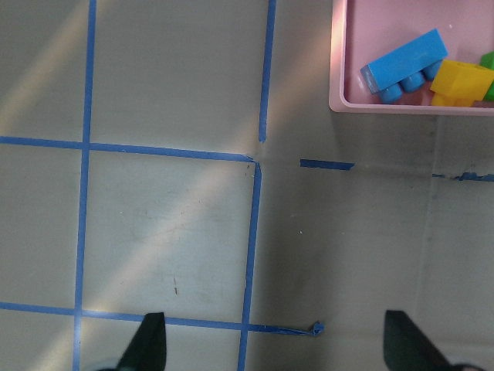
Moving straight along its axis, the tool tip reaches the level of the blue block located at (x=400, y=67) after 30.9cm.
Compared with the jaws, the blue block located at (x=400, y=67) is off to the right.
